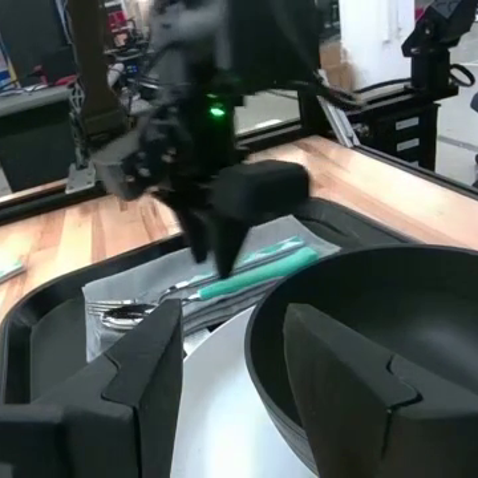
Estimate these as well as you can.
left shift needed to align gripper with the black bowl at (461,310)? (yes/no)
no
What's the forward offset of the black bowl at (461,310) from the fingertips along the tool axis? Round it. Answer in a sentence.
Counting only the direction the gripper points, the black bowl at (461,310) is ahead of the jaw tips by 11 centimeters.
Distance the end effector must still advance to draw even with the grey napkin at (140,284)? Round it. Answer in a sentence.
The approach-axis offset between the TCP and the grey napkin at (140,284) is 28 centimeters.
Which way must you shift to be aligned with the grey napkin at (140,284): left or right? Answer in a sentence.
Aligning the TCP with the grey napkin at (140,284) requires a shift to the left.
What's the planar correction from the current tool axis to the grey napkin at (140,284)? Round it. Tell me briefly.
Shift 6 centimeters left and 12 centimeters down.
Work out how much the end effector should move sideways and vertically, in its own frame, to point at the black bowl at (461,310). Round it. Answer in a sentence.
It's 14 centimeters right and 6 centimeters down in the gripper's frame.
